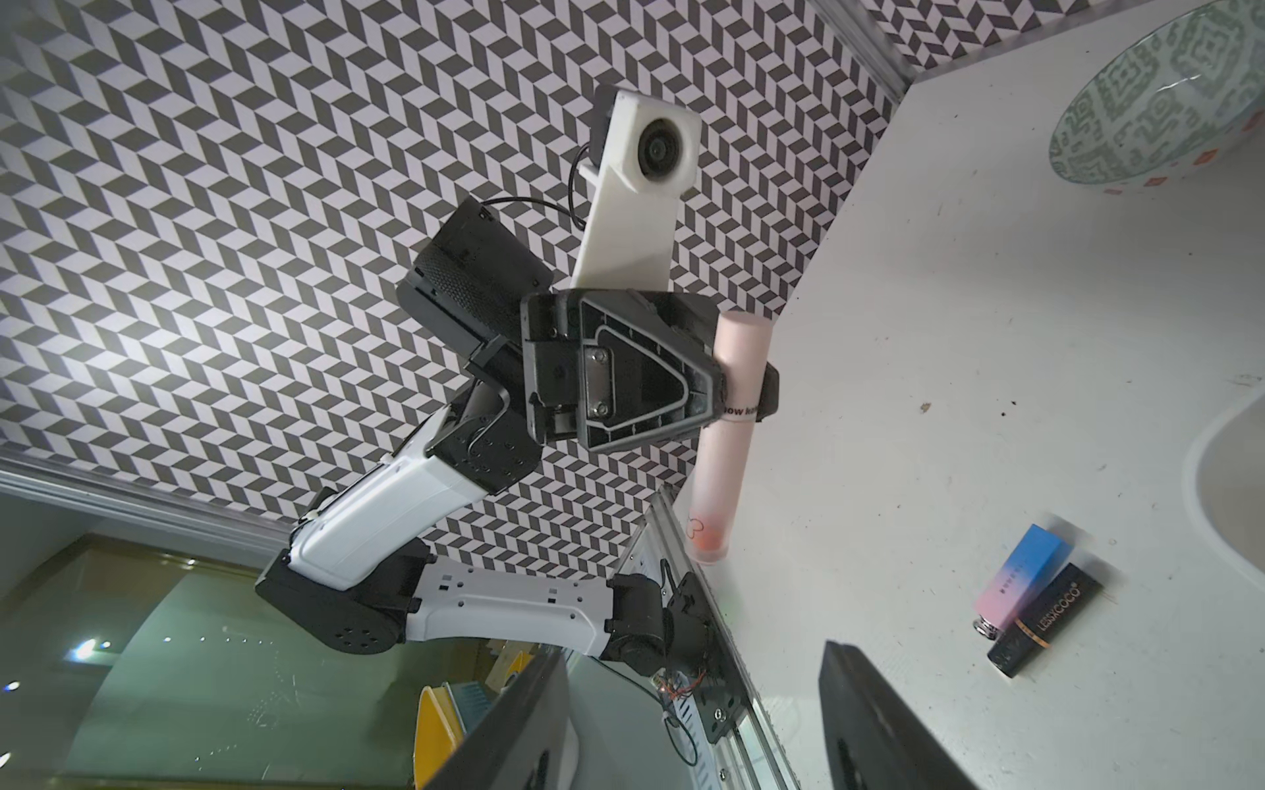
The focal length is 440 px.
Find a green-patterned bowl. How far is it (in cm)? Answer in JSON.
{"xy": [1156, 103], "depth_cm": 33.0}
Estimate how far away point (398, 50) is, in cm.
48.3
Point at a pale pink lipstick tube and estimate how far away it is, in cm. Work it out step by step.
Pixel: (727, 478)
Opposite edges: (704, 564), (747, 313)
Size in pixels = sqrt((747 - 704)^2 + (564 - 313)^2) = 255 px
Actual size: about 9.4 cm
Distance = focal length * actual size / size in pixels = 440 * 9.4 / 255 = 16.2 cm
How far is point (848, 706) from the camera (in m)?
0.075
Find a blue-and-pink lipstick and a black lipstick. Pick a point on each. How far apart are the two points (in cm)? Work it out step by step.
Blue-and-pink lipstick: at (1020, 573), depth: about 28.9 cm
Black lipstick: at (1046, 621), depth: about 27.1 cm
Offset across the image: about 2.1 cm
Depth offset = 28.9 - 27.1 = 1.8 cm
Distance = sqrt(offset across the image^2 + depth offset^2) = sqrt(2.1^2 + 1.8^2) = 2.8 cm
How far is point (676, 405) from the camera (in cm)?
15.5
